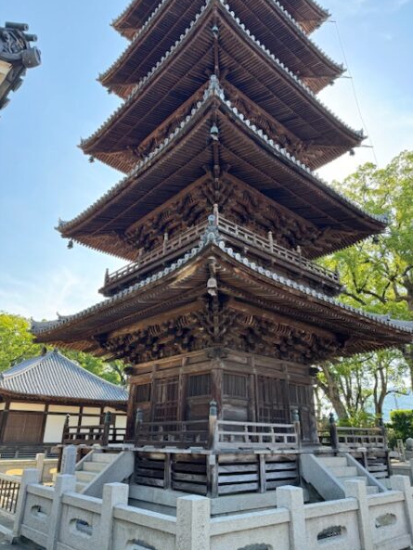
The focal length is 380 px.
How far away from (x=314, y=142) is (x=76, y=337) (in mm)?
11475

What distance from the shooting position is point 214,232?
7.55m

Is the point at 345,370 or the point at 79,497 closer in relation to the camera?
the point at 79,497

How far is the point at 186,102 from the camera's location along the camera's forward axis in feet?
43.3

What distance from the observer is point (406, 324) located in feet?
39.2

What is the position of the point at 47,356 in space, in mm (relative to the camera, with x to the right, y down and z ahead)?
(-12415, 6391, 29960)

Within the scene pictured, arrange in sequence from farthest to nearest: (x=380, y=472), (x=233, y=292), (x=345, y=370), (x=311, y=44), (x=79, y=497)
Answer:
1. (x=345, y=370)
2. (x=311, y=44)
3. (x=380, y=472)
4. (x=233, y=292)
5. (x=79, y=497)

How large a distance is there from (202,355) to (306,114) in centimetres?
947

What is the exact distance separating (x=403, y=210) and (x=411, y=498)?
791 inches

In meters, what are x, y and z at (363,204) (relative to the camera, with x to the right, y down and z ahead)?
(10.50, -4.72, 25.61)

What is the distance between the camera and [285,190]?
1174 centimetres

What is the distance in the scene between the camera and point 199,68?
1229 cm

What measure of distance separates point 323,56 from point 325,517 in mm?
15627

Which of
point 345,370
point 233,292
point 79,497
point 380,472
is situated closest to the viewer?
point 79,497

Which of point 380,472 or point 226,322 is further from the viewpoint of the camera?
point 380,472

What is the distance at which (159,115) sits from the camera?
1383 cm

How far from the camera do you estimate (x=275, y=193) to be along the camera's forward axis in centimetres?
1196

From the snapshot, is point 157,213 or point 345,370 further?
point 345,370

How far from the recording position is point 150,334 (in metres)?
11.2

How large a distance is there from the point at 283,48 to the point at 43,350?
17.2m

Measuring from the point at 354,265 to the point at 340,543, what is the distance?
2099 cm

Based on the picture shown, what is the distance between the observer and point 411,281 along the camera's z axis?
24750mm

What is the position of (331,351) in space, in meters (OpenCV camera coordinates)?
(4.01, 2.47, 12.25)
